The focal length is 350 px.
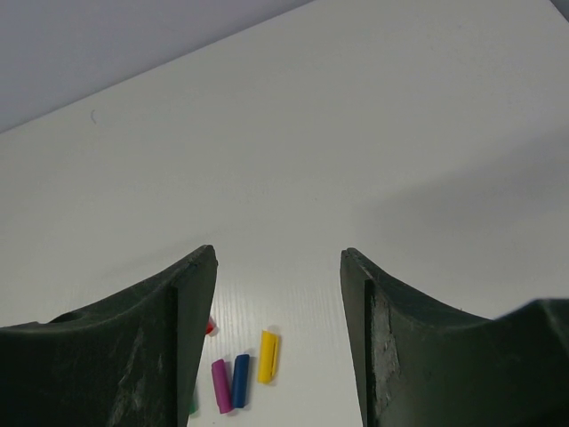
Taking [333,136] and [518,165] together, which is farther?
[333,136]

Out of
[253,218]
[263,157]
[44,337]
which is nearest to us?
[44,337]

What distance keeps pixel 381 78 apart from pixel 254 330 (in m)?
0.30

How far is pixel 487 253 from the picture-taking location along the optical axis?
0.28 m

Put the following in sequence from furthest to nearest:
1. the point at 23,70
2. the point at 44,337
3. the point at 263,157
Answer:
the point at 23,70
the point at 263,157
the point at 44,337

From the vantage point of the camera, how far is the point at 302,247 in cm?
33.8

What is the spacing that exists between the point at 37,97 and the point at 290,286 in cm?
56.2

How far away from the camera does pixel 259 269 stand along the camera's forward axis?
13.50 inches

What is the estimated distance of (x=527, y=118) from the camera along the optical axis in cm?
31.8

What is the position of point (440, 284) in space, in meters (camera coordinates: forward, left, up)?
(0.283, -0.121, -0.060)

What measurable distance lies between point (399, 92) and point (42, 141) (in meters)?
0.57

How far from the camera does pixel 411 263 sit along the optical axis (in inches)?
11.70

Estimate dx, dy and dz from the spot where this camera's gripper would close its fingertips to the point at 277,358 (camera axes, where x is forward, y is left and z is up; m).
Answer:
(0.151, 0.008, -0.110)

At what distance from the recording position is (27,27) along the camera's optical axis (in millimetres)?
480

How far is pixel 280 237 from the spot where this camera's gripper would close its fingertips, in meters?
0.20

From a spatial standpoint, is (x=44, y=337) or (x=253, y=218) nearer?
(x=44, y=337)

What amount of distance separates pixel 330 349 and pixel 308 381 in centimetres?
3.1

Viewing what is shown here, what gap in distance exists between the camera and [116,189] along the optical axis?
1.523ft

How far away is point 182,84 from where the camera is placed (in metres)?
0.51

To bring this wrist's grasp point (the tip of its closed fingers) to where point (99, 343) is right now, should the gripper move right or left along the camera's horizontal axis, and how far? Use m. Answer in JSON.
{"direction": "left", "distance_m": 0.030}

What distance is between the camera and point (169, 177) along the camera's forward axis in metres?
0.44

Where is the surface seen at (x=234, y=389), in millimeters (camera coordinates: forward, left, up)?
(293, 48, -150)

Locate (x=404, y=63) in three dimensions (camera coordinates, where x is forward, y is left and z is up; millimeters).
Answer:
(393, -129, 166)

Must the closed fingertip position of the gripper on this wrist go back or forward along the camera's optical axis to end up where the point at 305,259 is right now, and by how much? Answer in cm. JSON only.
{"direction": "forward", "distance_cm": 18.2}

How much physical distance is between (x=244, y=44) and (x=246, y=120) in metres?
0.15

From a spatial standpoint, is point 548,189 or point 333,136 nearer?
point 548,189

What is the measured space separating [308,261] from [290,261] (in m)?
0.02
